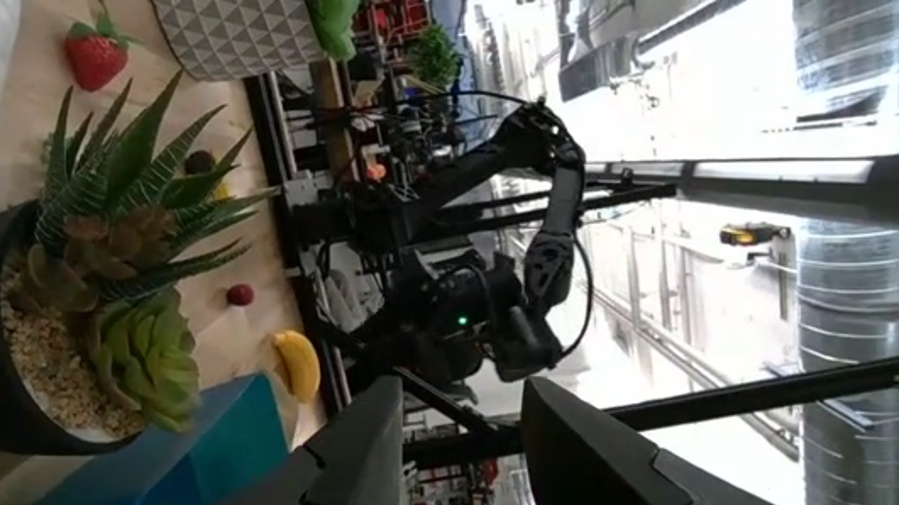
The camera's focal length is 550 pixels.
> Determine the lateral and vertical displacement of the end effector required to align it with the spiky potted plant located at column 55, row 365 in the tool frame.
left: 141 mm; down: 29 mm
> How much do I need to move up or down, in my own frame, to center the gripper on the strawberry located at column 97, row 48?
up: 92 mm
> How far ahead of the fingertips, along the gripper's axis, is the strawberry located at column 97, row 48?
266 mm
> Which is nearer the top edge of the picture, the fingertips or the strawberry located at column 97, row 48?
the strawberry located at column 97, row 48
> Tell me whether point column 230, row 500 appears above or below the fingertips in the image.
below
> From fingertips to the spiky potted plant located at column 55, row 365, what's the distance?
164 mm
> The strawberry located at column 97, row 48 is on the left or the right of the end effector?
left
